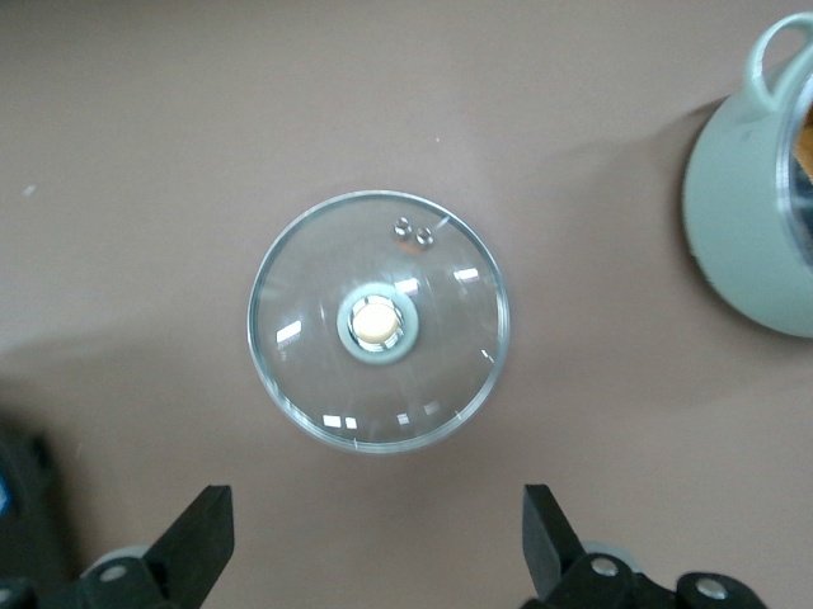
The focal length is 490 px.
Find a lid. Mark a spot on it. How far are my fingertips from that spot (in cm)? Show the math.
Where the fingertips would meet: pixel (379, 495), depth: about 16.4 cm
Lid: pixel (306, 368), depth: about 45.1 cm
Ahead = object depth - fingertip depth = 45.1 - 16.4 = 28.7 cm
Right of the fingertips: about -8.5 cm
Down from the fingertips: about -0.8 cm
Total distance = sqrt(ahead^2 + right^2 + down^2) = sqrt(28.7^2 + (-8.5)^2 + (-0.8)^2) = 29.9 cm
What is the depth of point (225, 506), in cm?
14.5
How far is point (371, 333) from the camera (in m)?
0.438
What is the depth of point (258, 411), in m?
0.451
